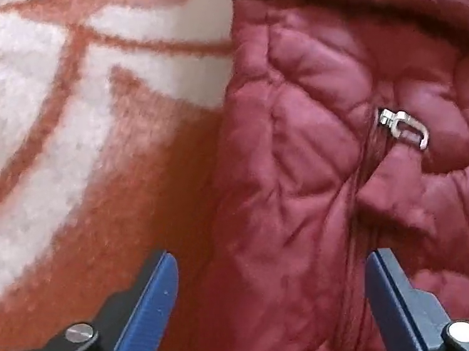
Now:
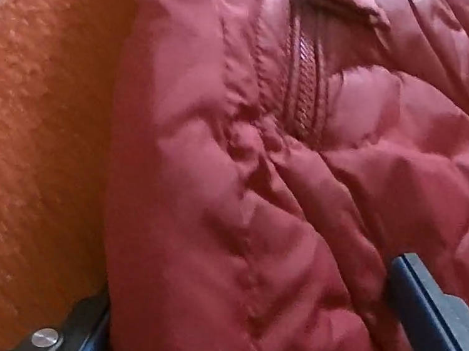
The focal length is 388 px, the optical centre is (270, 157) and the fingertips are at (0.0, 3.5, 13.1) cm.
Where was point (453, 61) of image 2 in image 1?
out of view
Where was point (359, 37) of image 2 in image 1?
[407, 247]
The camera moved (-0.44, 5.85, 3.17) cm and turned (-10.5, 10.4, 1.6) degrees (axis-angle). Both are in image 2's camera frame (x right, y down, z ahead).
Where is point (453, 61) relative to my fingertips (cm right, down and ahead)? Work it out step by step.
Same point in image 1: out of view, so can't triangulate
Estimated depth: about 17.2 cm
Right of the camera: about 9.0 cm
Down from the camera: about -4.7 cm
From the fingertips = (right, down, depth) - fingertips = (9.0, -4.7, 17.2) - (0.0, 3.5, 13.1) = (9.0, -8.2, 4.1) cm
Between the fingers? no
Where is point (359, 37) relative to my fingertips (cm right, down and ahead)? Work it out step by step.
Same point in image 1: (407, 247)
Lens distortion: too large to triangulate
Estimated depth: about 14.7 cm
Right of the camera: about 3.6 cm
Down from the camera: about -4.8 cm
From the fingertips = (right, down, depth) - fingertips = (3.6, -4.8, 14.7) - (0.0, 3.5, 13.1) = (3.6, -8.3, 1.6) cm
Between the fingers? no
